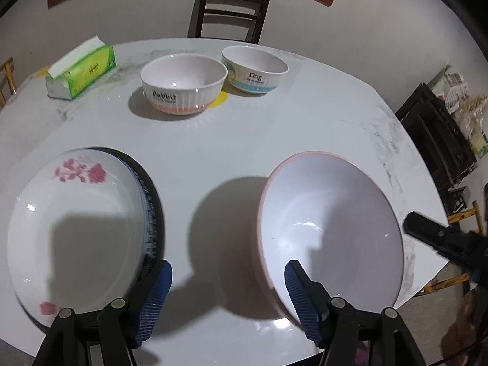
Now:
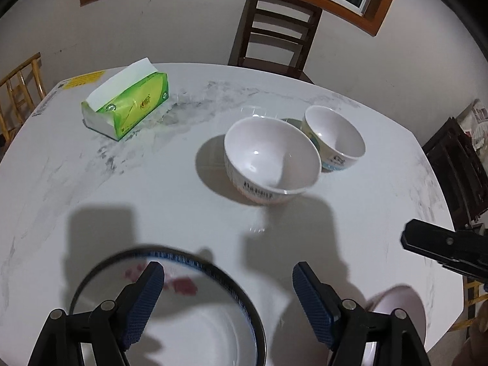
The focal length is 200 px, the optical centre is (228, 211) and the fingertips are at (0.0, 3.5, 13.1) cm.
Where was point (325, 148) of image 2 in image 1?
[239, 68]
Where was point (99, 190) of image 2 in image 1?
[53, 134]
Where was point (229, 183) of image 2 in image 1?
[149, 105]
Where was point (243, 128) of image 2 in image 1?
[160, 63]
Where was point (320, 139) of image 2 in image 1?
[234, 63]
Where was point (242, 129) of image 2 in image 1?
[160, 64]
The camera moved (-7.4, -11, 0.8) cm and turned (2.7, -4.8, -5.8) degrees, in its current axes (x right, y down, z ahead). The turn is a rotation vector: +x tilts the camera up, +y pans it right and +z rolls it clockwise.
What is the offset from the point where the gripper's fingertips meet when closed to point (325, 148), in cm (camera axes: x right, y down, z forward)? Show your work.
Same point in image 1: (239, 68)
Lens distortion: too large to triangulate
Depth by eye ~ 23.8 cm
Right of the camera ~ 13.1 cm
Down from the camera ~ -8.5 cm
From the fingertips = (right, down, depth) - fingertips = (13.1, -8.5, 23.8) - (0.0, 3.5, 13.1) = (13.1, -12.0, 10.7) cm
Between the fingers? no
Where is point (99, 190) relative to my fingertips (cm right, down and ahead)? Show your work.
Same point in image 1: (53, 134)
Lens distortion: too large to triangulate
Depth by eye ~ 22.6 cm
Right of the camera ~ -17.3 cm
Down from the camera ~ -2.8 cm
From the fingertips = (right, down, depth) - fingertips = (-17.3, -2.8, 22.6) - (0.0, 3.5, 13.1) = (-17.3, -6.3, 9.5) cm
Between the fingers? no
